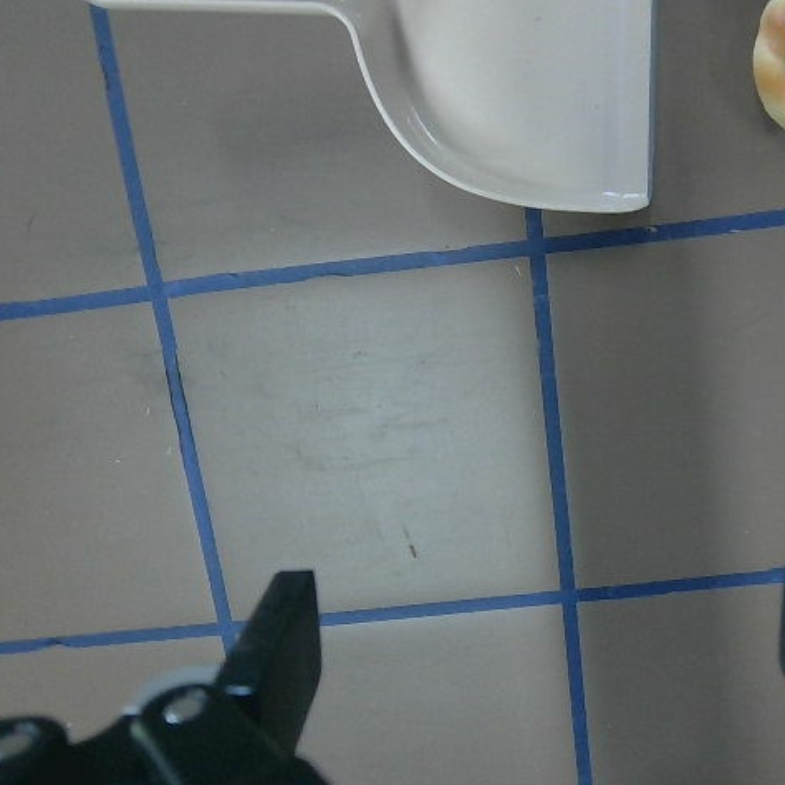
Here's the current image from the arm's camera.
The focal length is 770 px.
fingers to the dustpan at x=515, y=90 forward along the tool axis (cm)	32.5
